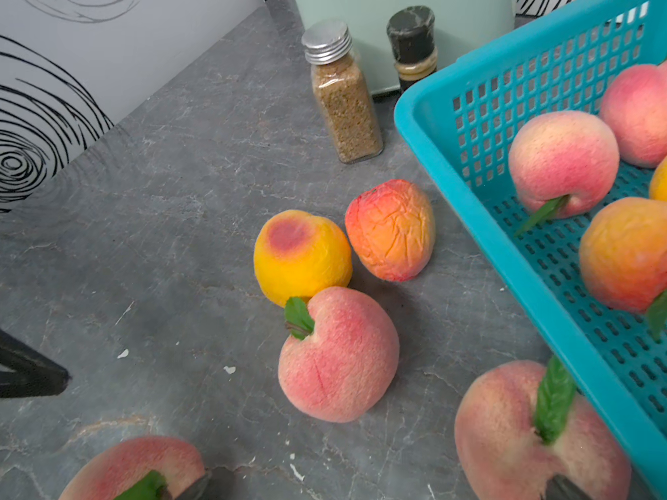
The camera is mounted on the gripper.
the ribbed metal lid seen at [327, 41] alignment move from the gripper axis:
Left 0.049 metres and up 0.119 metres
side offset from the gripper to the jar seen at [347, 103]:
Left 0.036 metres
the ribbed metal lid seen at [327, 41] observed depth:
0.277 metres
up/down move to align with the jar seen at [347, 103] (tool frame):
Up 0.075 metres
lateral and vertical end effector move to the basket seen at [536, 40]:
Right 0.107 metres and up 0.116 metres
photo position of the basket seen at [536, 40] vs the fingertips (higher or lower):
Higher
